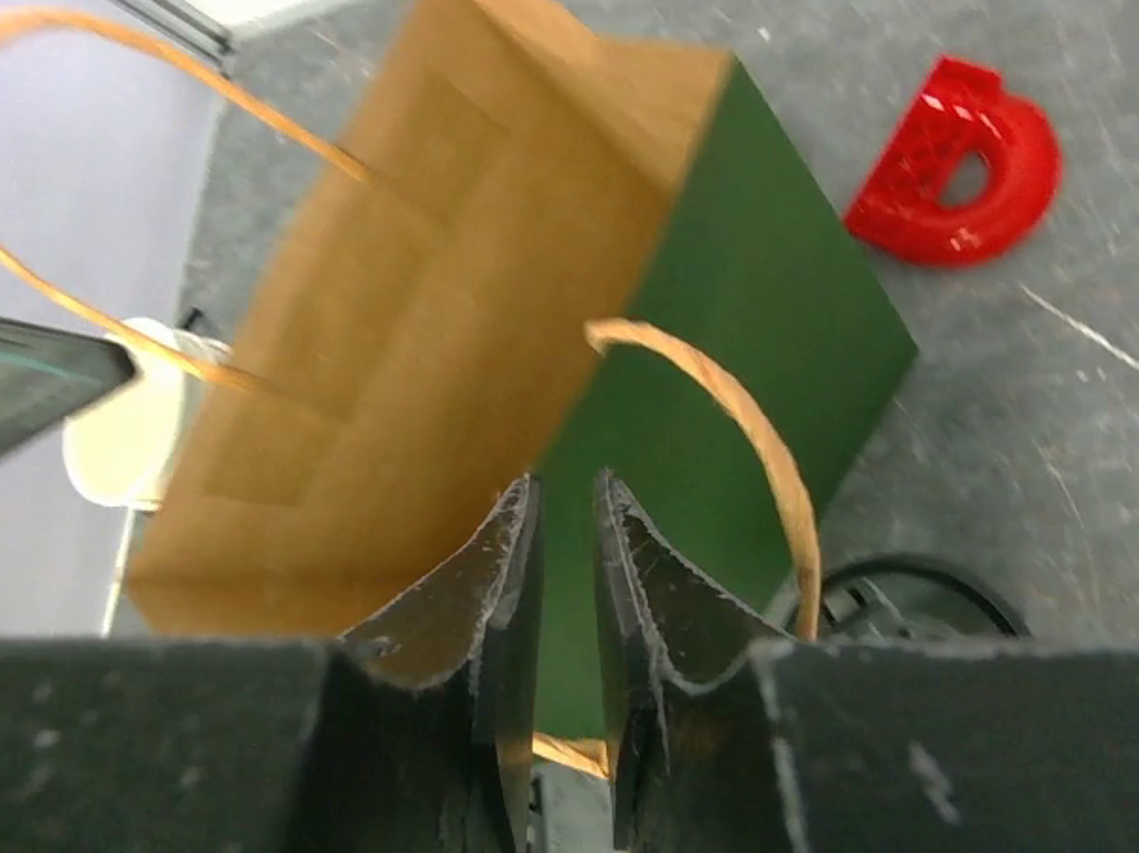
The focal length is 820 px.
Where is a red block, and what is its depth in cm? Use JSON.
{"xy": [957, 160], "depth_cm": 40.1}
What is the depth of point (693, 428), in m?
0.24
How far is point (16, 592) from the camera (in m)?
0.73
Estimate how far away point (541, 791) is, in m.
0.33
